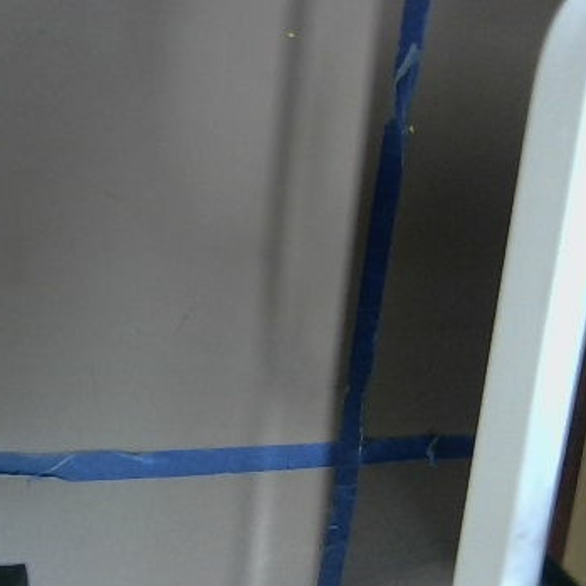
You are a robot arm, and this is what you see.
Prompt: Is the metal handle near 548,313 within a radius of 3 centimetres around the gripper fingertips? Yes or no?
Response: No

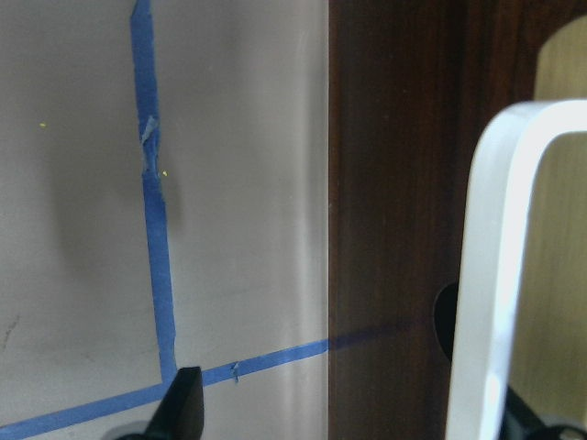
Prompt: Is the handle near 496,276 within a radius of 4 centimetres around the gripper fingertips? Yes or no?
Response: No

